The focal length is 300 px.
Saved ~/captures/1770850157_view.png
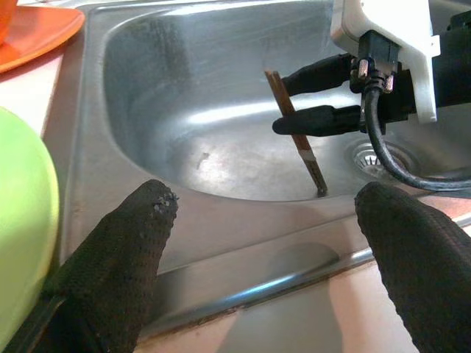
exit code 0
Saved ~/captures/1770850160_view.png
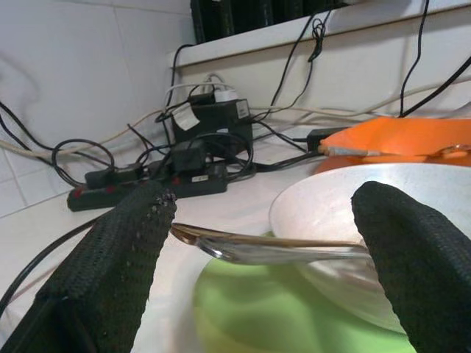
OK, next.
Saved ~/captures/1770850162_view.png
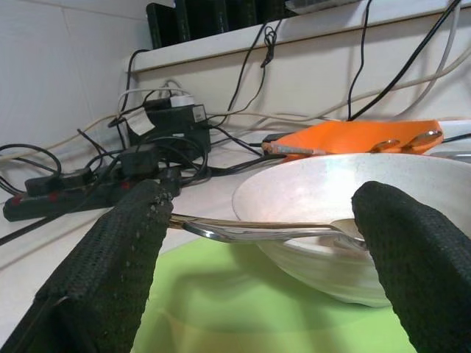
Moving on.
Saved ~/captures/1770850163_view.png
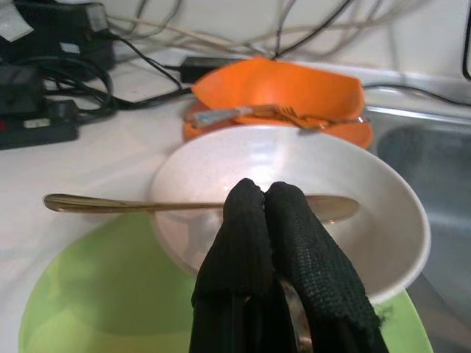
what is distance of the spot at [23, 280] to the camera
About 203 millimeters.
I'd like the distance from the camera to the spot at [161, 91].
About 471 millimeters.
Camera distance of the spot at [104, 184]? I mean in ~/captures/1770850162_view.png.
About 444 millimeters.
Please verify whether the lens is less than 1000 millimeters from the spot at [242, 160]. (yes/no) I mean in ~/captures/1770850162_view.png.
Yes.
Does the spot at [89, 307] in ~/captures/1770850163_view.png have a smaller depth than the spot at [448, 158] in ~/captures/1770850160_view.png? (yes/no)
Yes.
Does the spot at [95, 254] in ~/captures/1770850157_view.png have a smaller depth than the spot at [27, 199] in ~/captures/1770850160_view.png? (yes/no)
Yes.
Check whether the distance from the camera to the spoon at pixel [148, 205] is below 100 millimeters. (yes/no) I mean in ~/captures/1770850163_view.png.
No.
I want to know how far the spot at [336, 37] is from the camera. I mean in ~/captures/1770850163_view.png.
About 484 millimeters.
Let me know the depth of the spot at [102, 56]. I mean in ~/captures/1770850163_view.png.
About 510 millimeters.
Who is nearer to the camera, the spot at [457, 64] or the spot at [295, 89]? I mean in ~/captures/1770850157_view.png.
The spot at [457, 64].
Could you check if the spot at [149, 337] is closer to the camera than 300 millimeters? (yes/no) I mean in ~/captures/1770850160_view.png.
Yes.
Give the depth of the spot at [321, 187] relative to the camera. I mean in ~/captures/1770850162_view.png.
About 245 millimeters.
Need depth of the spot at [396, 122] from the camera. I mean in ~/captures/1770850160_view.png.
About 435 millimeters.
